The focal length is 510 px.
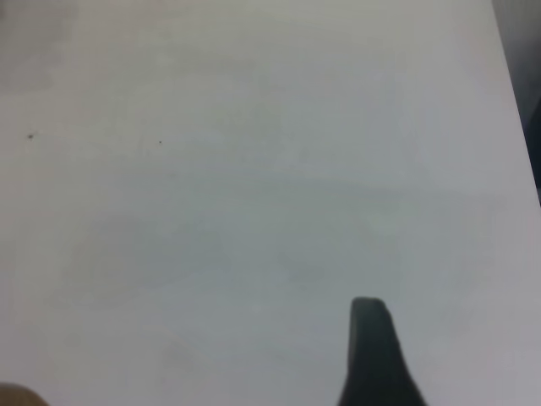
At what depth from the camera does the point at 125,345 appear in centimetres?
42.7

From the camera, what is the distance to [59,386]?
40.9 cm

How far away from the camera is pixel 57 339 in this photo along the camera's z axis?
1.403 ft

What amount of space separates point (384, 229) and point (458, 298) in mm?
88

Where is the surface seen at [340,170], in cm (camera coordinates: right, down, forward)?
(7.6, -3.8, 52.3)

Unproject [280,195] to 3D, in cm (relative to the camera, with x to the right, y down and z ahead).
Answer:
(1.4, -1.1, 50.5)

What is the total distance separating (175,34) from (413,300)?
1.339 feet

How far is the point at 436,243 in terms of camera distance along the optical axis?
1.583 ft

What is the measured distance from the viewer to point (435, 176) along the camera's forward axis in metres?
0.521

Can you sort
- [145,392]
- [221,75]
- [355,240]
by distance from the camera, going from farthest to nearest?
[221,75], [355,240], [145,392]

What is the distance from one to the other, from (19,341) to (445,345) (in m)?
0.353

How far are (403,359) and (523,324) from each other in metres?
0.111

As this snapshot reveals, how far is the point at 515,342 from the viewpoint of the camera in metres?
0.436

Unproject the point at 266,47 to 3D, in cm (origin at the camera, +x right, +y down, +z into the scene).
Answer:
(0.1, -18.9, 61.0)

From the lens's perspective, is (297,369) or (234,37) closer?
(297,369)

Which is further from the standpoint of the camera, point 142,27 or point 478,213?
point 142,27

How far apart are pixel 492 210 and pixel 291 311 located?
22.3 centimetres

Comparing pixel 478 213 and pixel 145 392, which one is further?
pixel 478 213

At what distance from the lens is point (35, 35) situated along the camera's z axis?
0.608m

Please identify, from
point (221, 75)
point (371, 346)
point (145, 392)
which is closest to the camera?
point (371, 346)

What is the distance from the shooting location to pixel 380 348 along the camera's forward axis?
100mm

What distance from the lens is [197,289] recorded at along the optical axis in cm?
45.3

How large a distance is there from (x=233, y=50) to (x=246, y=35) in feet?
0.096
